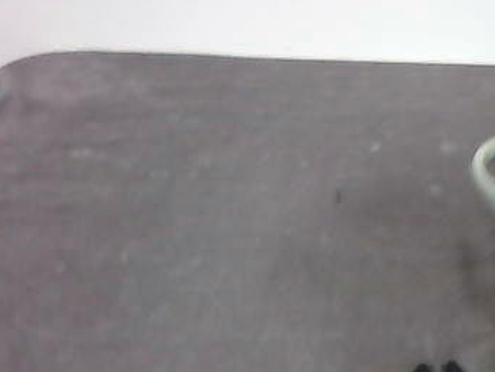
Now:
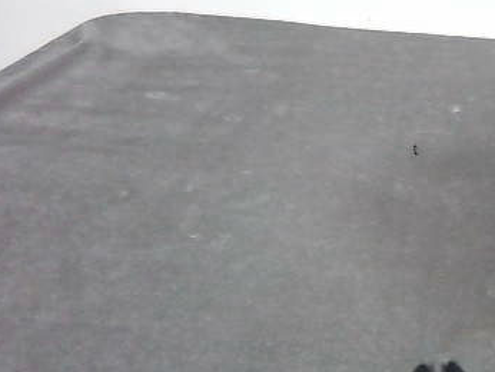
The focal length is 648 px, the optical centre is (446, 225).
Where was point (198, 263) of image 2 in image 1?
[139, 339]
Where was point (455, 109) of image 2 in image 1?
[374, 147]
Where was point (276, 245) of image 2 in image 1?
[212, 313]
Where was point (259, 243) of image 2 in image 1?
[196, 313]
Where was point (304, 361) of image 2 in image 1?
out of view
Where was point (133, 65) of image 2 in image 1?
[55, 118]
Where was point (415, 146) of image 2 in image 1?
[338, 193]
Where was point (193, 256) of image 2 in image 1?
[135, 332]
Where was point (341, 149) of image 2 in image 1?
[267, 202]
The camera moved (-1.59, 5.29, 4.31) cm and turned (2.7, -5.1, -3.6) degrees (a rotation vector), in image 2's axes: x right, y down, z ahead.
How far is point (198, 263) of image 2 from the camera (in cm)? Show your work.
In image 1: (139, 339)
Lens distortion: small
Without the rotation = (139, 339) rotated by (-2.7, 5.1, 3.6) degrees = (197, 349)
Shift in y = 349 − 263 = 86 px
Pixels from centre = 349 − 225 = 124 px
Depth = (focal length × move down − pixels from centre × move ahead) ÷ shift = (648 × 5.29 − 124 × 4.31) ÷ 86 = (3427.92 − 534.44) ÷ 86 = 2893.48 ÷ 86 = 33.6 cm
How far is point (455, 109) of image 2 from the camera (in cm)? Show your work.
In image 1: (374, 147)
Lens distortion: small
Without the rotation = (374, 147) rotated by (-2.7, 5.1, 3.6) degrees = (436, 176)
Shift in y = 176 − 109 = 67 px
Pixels from centre = 176 − 225 = -49 px
Depth = (focal length × move down − pixels from centre × move ahead) ÷ shift = (648 × 5.29 − (-49) × 4.31) ÷ 67 = (3427.92 − (-211.19)) ÷ 67 = 3639.11 ÷ 67 = 54.3 cm
